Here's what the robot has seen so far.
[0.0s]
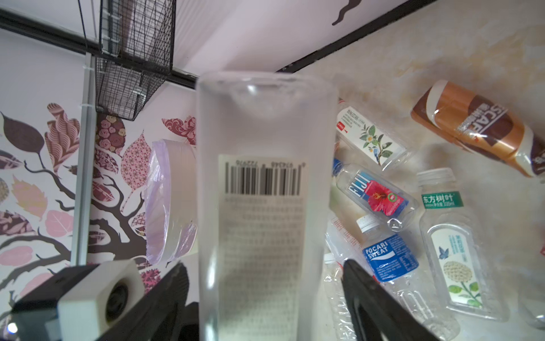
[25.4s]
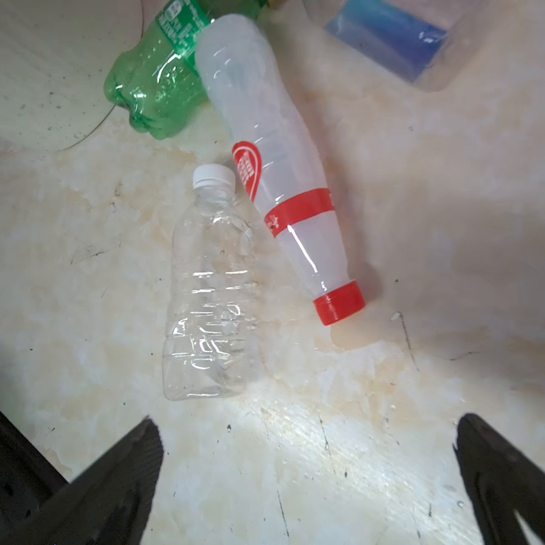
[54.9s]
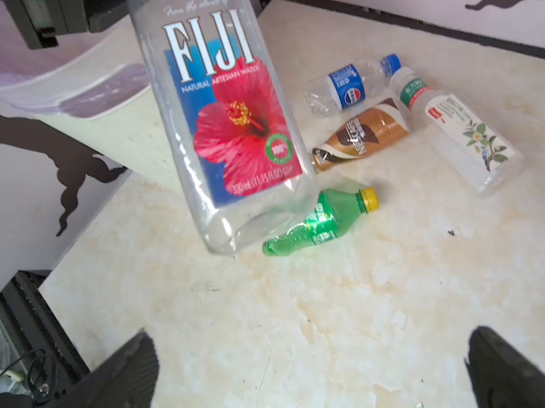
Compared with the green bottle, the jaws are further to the left in the image.
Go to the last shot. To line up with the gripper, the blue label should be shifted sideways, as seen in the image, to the left.
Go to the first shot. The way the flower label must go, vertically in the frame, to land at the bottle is down.
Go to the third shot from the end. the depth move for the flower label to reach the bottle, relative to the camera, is closer
